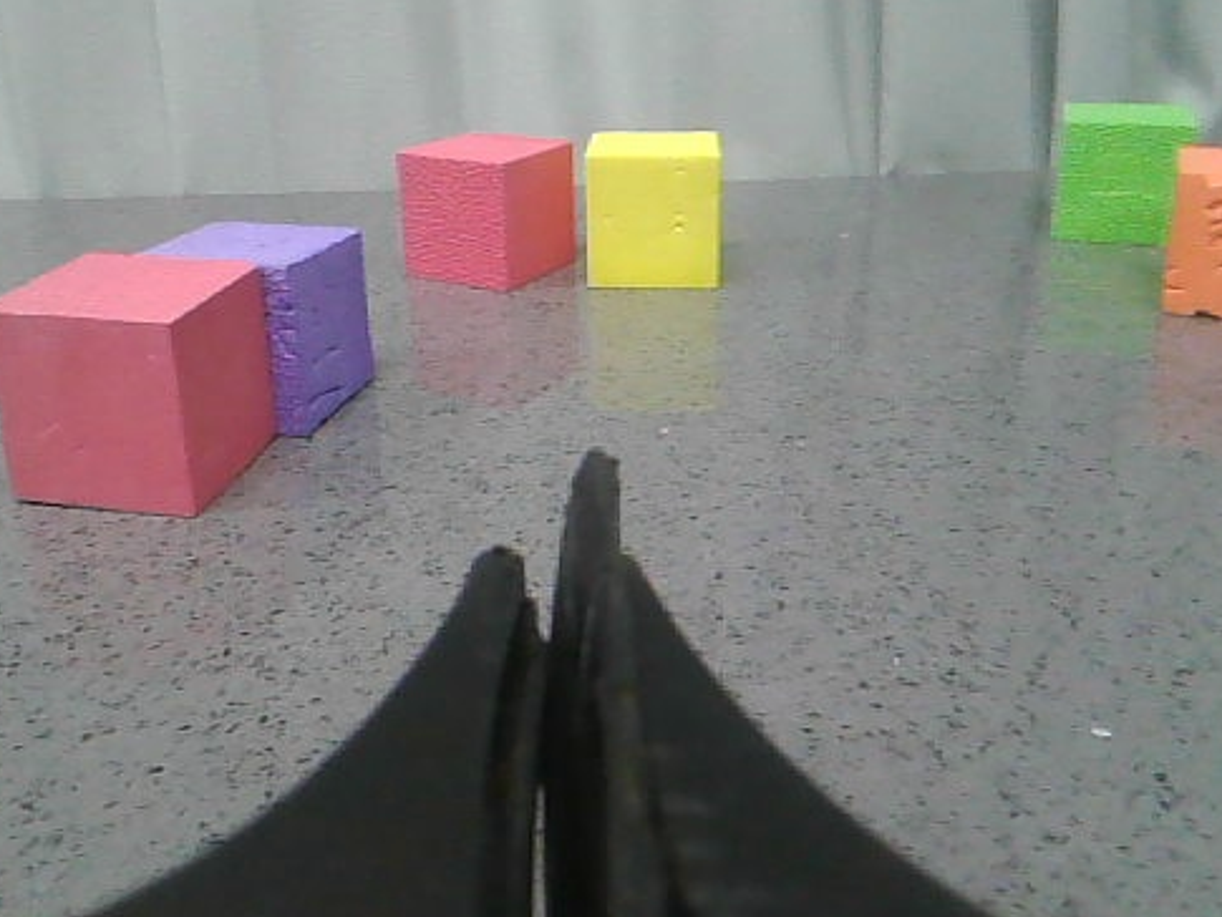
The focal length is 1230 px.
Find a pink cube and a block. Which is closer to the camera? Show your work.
Pink cube: at (485, 200), depth: about 55.7 cm
Block: at (127, 358), depth: about 34.8 cm
Compare the depths: 34.8 < 55.7
Answer: block
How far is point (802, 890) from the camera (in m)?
0.062
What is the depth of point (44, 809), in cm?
24.7
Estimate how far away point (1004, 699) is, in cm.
27.4
